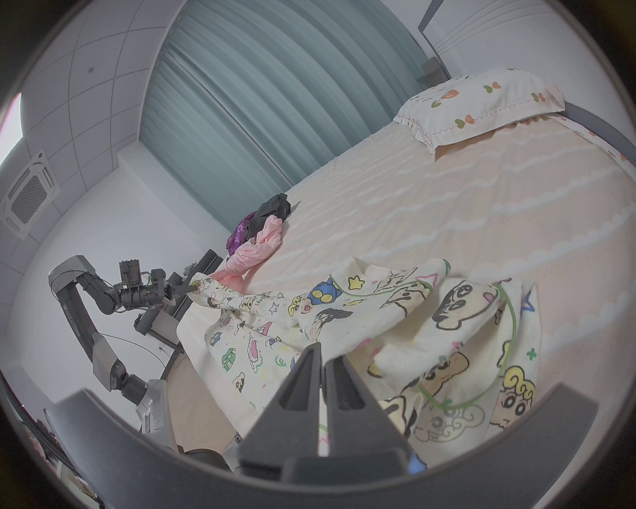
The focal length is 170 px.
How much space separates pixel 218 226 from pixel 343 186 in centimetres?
276.2

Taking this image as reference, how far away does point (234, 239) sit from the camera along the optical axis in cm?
78.4

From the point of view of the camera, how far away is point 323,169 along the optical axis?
1128 mm

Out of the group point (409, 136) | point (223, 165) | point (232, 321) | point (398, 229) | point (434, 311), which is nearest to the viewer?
point (434, 311)

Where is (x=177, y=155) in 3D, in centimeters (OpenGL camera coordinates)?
(-202.5, 143.8, -181.7)

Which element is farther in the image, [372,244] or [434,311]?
[372,244]

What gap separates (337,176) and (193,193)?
269.9 cm

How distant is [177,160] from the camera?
6.163ft

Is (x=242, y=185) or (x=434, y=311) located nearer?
(x=434, y=311)

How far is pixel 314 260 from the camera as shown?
1.126 ft

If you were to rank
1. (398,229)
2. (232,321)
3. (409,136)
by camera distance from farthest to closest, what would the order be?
(409,136)
(232,321)
(398,229)

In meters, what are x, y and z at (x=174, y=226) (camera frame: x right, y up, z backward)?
(-2.202, 0.443, -2.134)

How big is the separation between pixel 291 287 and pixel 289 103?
1617 millimetres

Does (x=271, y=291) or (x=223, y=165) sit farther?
(x=223, y=165)

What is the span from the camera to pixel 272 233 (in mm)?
611

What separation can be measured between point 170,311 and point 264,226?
2436 millimetres

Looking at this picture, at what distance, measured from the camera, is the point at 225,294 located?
1.225 ft

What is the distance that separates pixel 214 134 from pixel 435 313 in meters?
2.33

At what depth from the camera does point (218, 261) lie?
2.51m

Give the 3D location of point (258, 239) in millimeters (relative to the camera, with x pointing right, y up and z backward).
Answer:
(-215, 58, -607)

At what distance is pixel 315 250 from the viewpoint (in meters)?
0.37

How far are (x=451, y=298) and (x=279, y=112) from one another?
1.80m

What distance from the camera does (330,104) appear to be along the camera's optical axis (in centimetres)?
111.8
